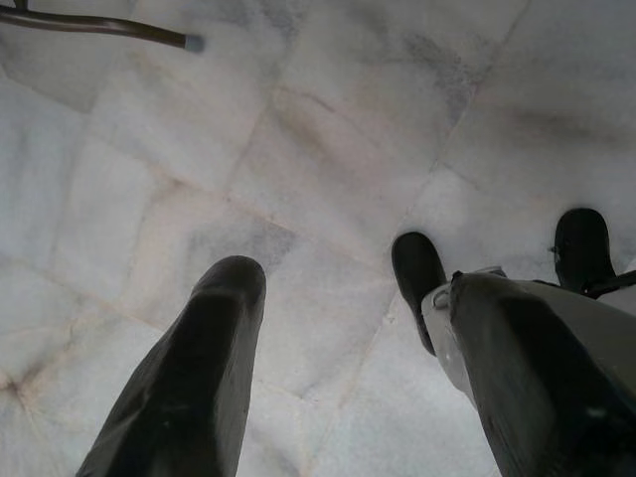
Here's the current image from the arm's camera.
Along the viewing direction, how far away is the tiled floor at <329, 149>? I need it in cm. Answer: Roughly 63.1 cm
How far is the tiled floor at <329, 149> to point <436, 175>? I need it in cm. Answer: Roughly 16.8 cm
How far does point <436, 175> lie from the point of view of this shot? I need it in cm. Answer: Roughly 61.3 cm
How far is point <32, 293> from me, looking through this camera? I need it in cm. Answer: Roughly 71.7 cm
